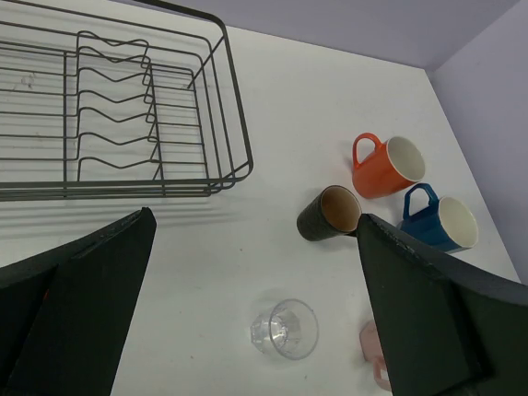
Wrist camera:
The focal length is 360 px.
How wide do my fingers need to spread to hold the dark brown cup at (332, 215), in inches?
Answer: 2.5
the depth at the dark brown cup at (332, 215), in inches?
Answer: 20.6
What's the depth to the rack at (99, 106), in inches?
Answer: 18.9
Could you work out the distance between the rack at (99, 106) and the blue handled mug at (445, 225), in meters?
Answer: 0.519
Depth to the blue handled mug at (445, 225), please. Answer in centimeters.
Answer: 53.1
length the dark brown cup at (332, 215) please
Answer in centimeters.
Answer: 9.0
